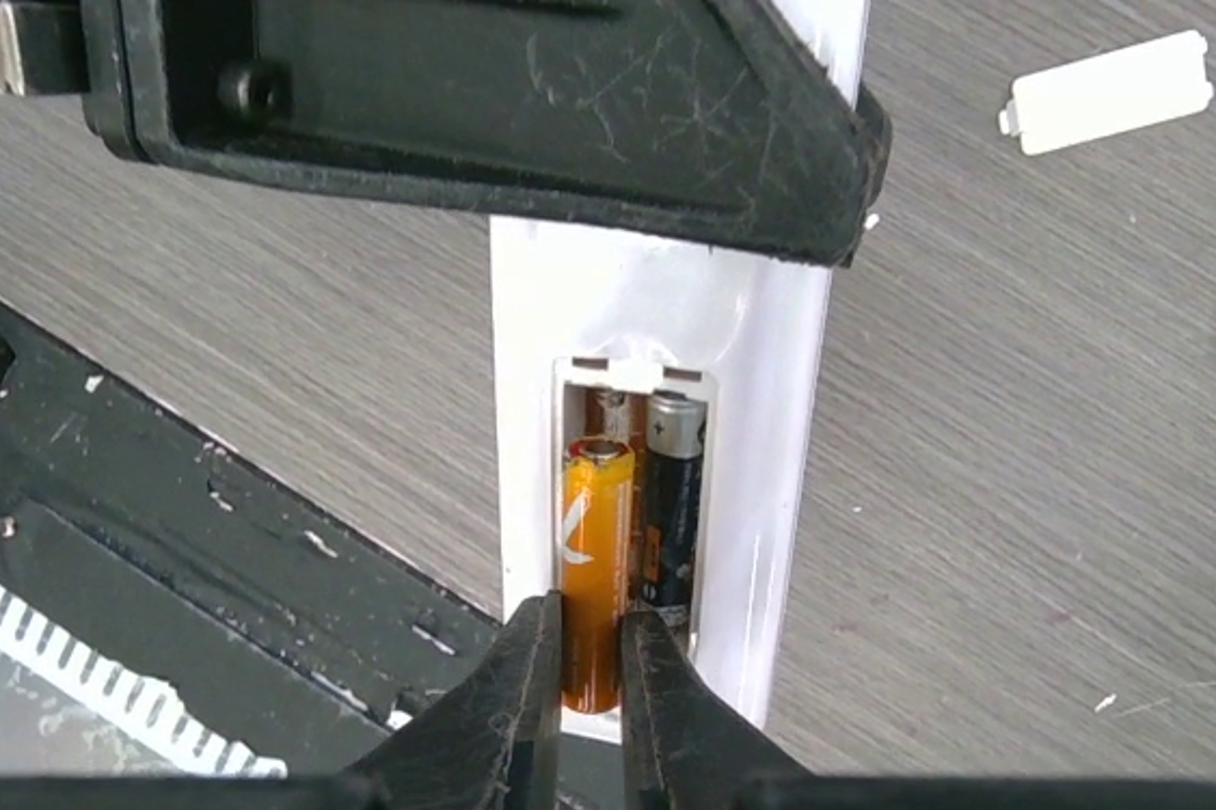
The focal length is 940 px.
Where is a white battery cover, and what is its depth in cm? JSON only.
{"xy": [1109, 91], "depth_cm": 29.1}
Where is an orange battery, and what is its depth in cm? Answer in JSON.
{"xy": [597, 549], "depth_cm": 13.6}
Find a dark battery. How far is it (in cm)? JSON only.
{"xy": [674, 519], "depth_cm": 14.1}
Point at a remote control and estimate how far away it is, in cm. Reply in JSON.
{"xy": [795, 433], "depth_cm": 13.6}
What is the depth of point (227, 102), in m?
0.108
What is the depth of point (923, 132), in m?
0.303
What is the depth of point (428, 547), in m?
0.352
